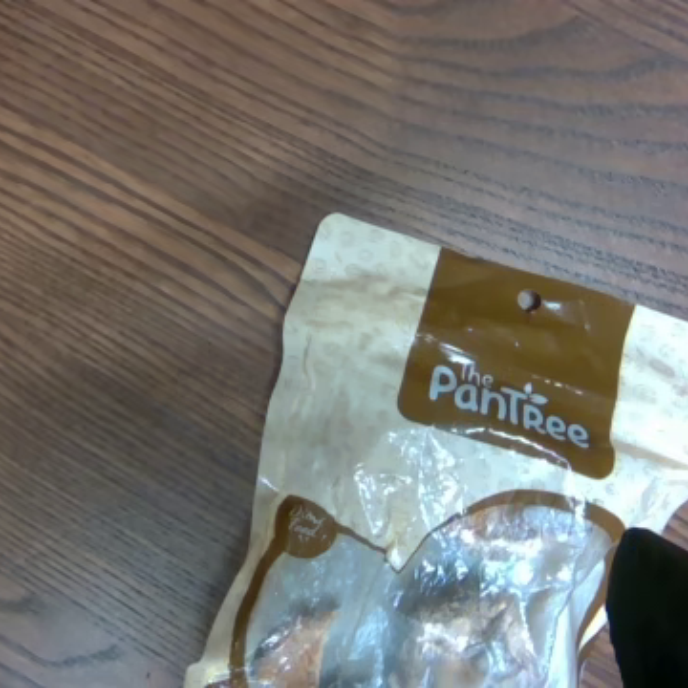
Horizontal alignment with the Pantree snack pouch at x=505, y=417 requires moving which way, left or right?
Right
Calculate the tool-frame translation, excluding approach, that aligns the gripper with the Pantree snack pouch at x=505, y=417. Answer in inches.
3.0 inches right, 1.4 inches down
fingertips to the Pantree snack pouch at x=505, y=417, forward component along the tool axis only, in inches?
3.8 inches
